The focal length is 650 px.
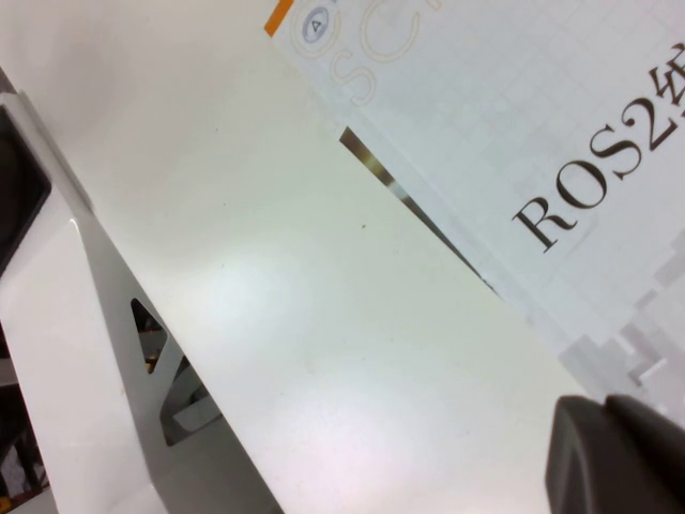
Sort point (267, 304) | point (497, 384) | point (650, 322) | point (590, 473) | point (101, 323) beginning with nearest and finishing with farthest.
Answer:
point (590, 473)
point (650, 322)
point (497, 384)
point (267, 304)
point (101, 323)

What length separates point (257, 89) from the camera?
30.6 cm

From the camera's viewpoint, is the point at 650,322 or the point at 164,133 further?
the point at 164,133

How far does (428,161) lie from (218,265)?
0.408ft

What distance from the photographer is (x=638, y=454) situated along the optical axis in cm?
9.3

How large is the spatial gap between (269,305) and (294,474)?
79 millimetres

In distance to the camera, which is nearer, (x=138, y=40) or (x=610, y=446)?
(x=610, y=446)

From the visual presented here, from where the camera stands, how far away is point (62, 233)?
38.5 centimetres

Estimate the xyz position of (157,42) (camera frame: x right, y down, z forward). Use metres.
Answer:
(-0.095, -0.119, 0.341)

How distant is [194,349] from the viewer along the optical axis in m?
0.334

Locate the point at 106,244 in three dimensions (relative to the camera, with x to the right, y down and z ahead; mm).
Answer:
(-136, -15, 379)

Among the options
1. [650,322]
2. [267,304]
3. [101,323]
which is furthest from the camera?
[101,323]

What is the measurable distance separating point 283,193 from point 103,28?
0.157m

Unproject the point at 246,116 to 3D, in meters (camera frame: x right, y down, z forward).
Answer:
(-0.045, -0.074, 0.310)

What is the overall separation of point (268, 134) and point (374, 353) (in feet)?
0.372

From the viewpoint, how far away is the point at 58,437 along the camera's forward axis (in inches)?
15.53

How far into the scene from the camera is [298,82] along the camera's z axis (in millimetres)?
292

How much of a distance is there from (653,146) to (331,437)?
175 mm

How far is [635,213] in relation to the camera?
20.6 cm

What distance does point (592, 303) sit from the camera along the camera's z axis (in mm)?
214

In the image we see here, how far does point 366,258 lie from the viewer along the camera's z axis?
0.911 feet

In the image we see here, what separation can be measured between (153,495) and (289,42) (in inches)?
9.58

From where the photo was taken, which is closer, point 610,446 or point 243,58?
point 610,446
